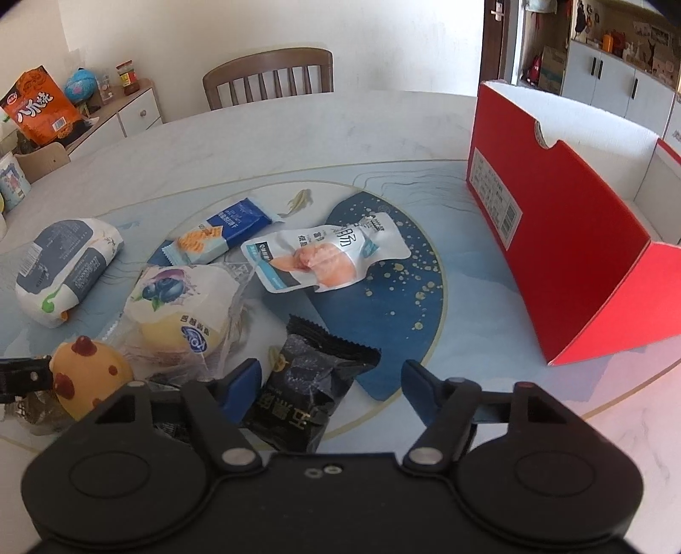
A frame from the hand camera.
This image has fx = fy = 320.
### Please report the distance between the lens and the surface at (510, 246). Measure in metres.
Looks like 0.212 metres.

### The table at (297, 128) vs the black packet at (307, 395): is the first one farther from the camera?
yes

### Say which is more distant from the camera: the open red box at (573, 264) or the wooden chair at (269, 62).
The wooden chair is further away.

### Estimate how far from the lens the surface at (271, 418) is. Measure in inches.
I'd say 5.3 inches.

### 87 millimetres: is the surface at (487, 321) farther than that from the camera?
yes

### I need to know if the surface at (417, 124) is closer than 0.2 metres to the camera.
no

